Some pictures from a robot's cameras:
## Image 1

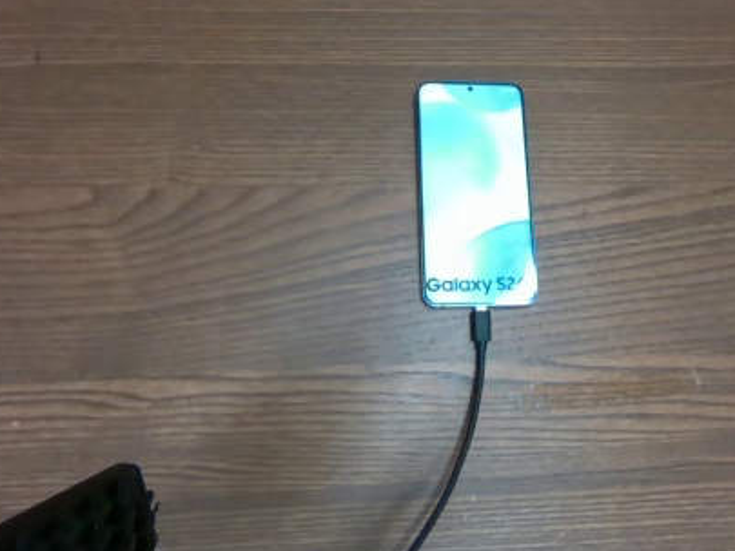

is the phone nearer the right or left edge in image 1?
right

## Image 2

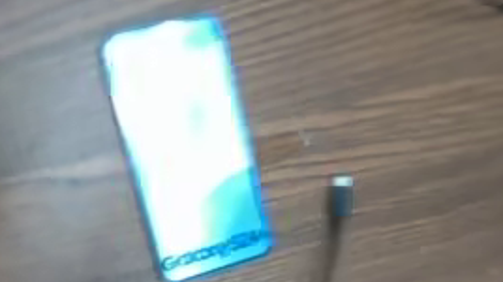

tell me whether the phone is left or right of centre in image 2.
left

